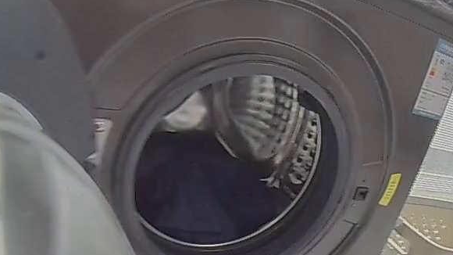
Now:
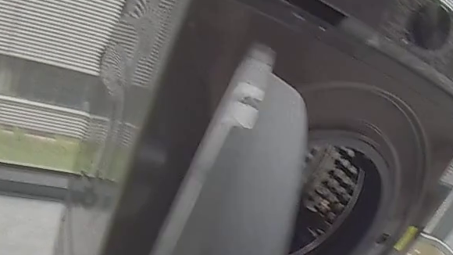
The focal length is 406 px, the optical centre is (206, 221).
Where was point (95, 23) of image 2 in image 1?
hidden
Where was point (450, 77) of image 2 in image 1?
out of view
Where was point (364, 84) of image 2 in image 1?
out of view
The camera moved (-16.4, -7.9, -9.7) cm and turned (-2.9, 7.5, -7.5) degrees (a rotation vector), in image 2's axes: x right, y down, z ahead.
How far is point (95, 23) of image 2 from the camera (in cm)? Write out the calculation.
Match in image 1: hidden, so can't triangulate
Depth ~ 101.6 cm
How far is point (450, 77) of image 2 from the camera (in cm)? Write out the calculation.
Match in image 1: out of view, so can't triangulate
Depth ~ 49.7 cm
